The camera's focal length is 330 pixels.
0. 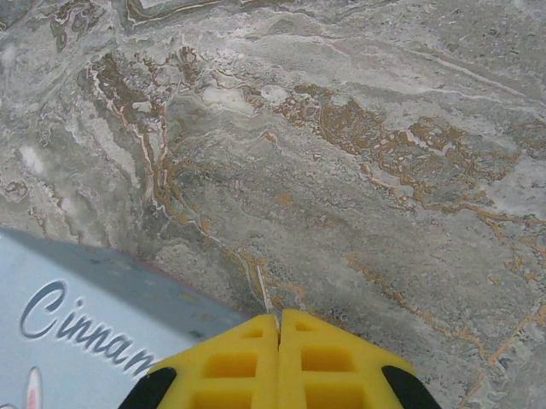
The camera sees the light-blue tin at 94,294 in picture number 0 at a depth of 12 centimetres.
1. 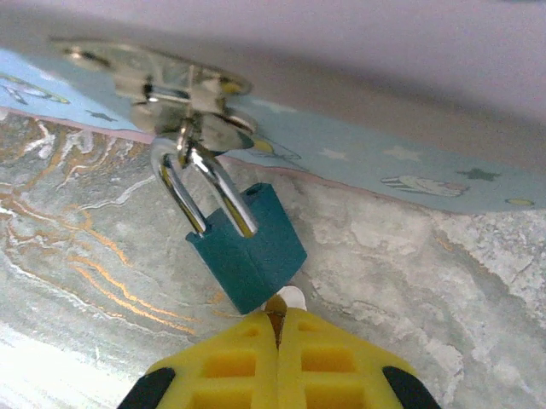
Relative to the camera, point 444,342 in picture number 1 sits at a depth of 10 centimetres.
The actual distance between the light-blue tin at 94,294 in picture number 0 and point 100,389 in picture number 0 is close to 3 centimetres.
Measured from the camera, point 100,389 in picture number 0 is 10 centimetres away.
